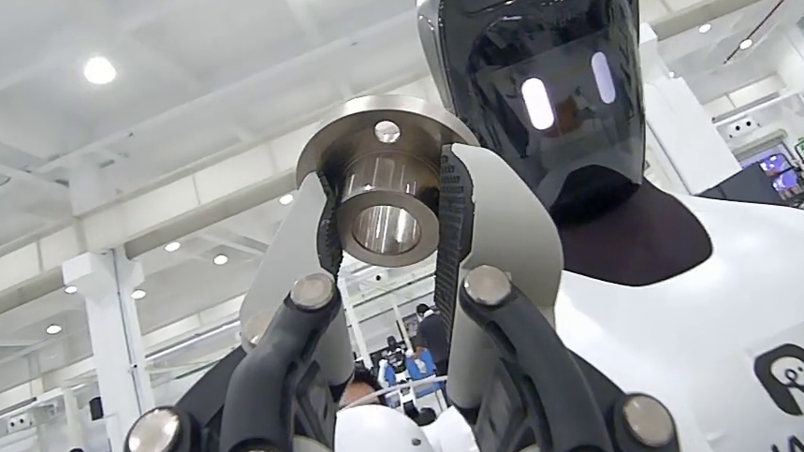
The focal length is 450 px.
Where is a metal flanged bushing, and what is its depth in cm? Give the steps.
Position in the image: (378, 150)
Endpoints: (349, 254), (407, 97)
Size in pixels = √((407 − 349)² + (254 − 97)²) = 167 px
Real size ≈ 4.9 cm
Depth = focal length × real size / size in pixels = 450 × 4.9 / 167 = 13.2 cm
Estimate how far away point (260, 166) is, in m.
4.934
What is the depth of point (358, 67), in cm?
477.7
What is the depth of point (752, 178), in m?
3.378
